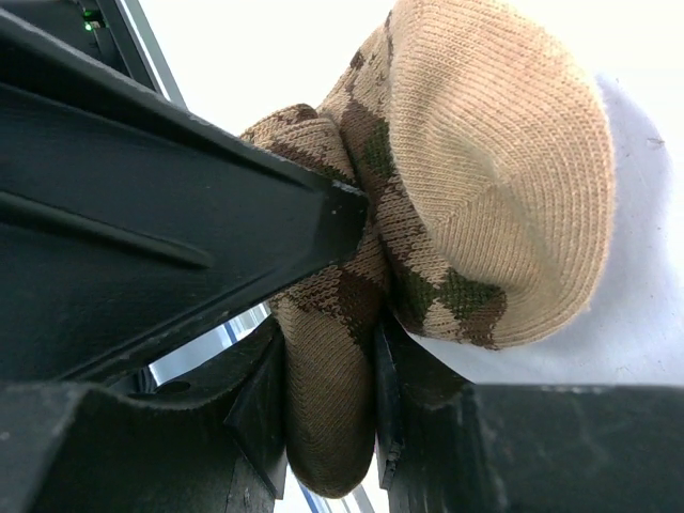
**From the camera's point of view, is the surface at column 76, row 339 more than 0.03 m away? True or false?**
True.

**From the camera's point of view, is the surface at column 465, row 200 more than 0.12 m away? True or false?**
False.

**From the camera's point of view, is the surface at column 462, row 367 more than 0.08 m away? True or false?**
True.

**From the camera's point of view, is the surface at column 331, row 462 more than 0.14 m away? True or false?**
False.

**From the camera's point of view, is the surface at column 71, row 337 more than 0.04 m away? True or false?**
True.

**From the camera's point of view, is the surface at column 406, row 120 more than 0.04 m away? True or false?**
True.

